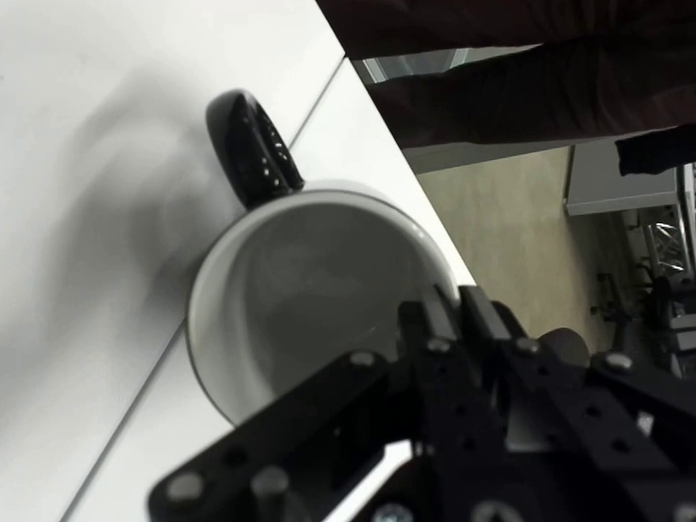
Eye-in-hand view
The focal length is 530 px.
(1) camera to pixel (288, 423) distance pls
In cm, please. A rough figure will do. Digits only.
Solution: 10
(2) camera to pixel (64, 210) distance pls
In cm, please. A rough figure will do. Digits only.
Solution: 19
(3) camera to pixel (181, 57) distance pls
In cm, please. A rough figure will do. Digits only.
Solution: 24
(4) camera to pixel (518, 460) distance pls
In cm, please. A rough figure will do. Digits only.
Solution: 9
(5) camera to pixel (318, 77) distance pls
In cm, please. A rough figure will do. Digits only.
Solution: 31
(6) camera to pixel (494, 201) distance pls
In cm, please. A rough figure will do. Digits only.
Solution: 278
